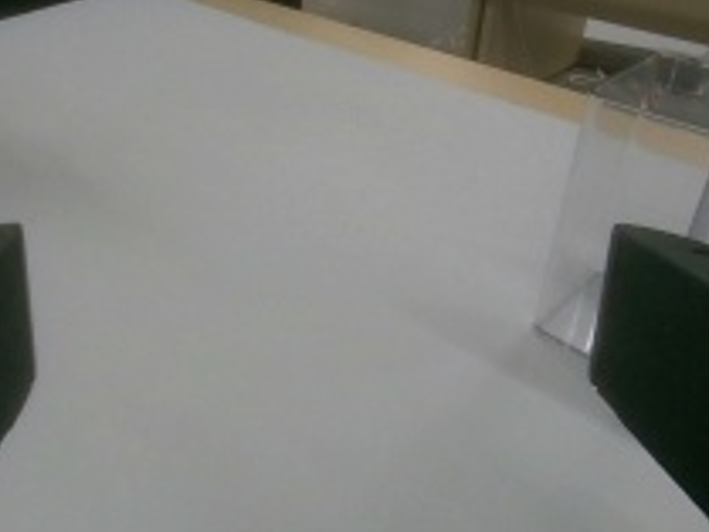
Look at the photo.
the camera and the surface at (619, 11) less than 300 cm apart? yes
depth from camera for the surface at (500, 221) 37 cm
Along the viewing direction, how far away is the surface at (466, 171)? 41 cm
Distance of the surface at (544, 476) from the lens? 25 cm
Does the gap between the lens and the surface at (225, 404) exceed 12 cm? yes
